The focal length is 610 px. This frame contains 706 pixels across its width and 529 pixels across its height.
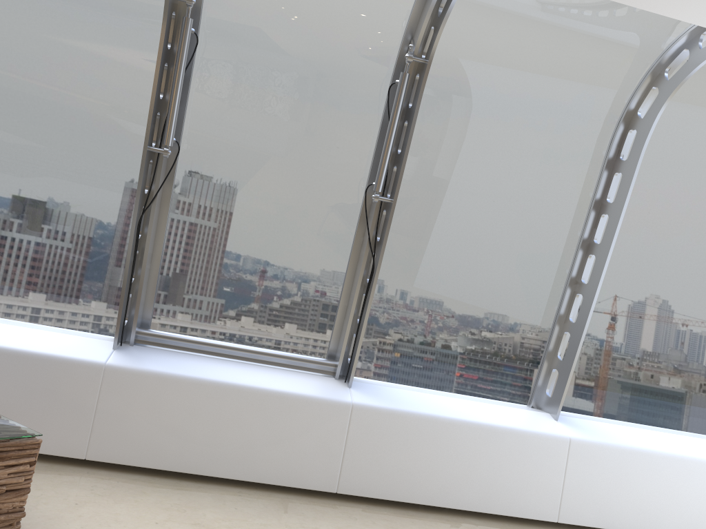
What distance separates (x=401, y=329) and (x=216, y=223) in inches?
59.2

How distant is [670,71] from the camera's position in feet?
13.0

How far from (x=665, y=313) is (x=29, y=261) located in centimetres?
455

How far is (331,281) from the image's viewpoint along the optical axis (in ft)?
14.0

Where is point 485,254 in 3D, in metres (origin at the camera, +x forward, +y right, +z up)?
(4.36, 0.94, 0.07)

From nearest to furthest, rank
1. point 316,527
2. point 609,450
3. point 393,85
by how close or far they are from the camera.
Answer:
1. point 316,527
2. point 393,85
3. point 609,450

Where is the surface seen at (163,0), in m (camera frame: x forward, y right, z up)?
(3.70, -1.15, 1.60)

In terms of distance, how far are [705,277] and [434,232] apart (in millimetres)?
2142

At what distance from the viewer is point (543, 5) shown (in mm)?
3639

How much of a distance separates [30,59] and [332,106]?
6.12 ft

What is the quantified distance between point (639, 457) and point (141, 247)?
3.70 m

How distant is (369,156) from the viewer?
13.5 feet

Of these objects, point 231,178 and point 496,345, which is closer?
point 231,178

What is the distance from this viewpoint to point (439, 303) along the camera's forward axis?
4.41 m

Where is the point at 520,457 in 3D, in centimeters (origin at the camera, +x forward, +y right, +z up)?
(412, 113, -130)

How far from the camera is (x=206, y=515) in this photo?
10.7 feet

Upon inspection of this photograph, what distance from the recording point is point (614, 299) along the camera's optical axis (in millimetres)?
4562

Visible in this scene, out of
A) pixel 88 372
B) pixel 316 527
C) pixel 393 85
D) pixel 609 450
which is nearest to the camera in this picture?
pixel 316 527

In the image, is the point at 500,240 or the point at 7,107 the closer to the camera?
the point at 7,107

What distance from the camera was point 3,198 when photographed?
153 inches

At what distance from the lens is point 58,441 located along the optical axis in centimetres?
362

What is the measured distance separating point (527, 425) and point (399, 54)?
8.62ft

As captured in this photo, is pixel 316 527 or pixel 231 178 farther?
pixel 231 178
